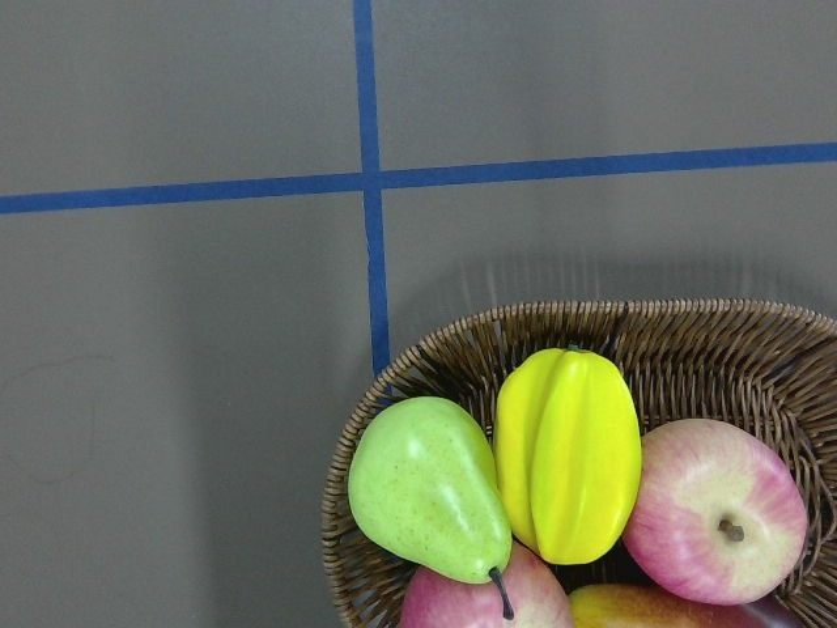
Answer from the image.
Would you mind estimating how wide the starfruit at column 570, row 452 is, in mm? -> 67 millimetres, roughly.
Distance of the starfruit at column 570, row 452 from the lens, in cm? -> Roughly 27.3 centimetres.
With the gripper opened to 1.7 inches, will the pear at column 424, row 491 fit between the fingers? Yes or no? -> No
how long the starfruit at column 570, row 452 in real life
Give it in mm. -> My estimate is 99 millimetres.
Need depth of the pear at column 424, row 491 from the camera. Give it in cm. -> Around 26.4 centimetres.
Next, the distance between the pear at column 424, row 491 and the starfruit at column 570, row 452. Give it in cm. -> Around 6.9 centimetres, point to point.
